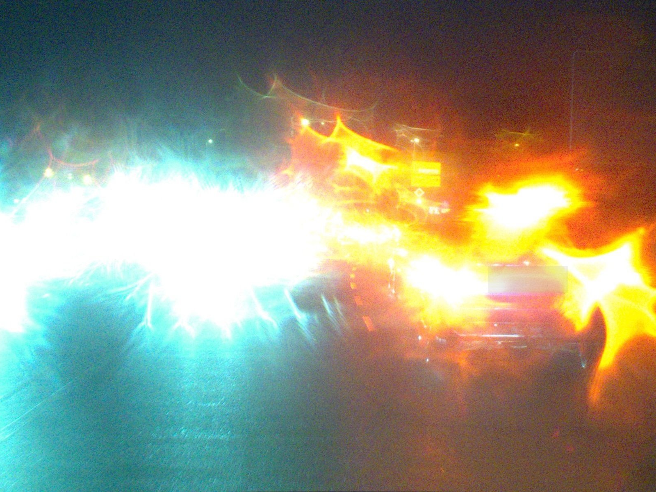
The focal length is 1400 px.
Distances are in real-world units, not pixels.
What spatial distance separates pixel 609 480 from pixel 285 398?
165 inches

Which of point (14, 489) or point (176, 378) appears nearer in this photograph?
point (14, 489)

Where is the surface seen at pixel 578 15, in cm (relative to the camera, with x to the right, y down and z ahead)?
(559, -511, 3128)

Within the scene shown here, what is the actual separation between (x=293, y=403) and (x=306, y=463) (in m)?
2.73

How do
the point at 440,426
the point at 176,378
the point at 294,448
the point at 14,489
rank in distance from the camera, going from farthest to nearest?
the point at 176,378
the point at 440,426
the point at 294,448
the point at 14,489

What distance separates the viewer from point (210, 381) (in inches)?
513

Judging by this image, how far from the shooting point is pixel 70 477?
8413 millimetres

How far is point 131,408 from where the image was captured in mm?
11448

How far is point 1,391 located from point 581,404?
5138 millimetres

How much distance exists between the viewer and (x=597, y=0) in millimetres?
31090

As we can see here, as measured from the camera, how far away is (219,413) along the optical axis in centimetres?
1123

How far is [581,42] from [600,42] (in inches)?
16.2

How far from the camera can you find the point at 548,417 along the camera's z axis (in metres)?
11.2

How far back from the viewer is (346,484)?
815 centimetres

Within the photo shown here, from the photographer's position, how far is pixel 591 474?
28.7 ft

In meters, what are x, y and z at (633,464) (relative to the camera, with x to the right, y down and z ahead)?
(1.97, 1.40, 9.08)

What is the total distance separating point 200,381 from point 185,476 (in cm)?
506

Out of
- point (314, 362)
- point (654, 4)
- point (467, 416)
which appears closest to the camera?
point (467, 416)

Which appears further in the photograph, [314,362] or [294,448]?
[314,362]

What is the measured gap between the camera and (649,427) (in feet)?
35.3

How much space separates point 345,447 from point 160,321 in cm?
1116

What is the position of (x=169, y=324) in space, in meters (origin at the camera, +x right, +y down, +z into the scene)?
(-2.24, 1.11, 19.87)

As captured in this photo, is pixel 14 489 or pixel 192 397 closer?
pixel 14 489
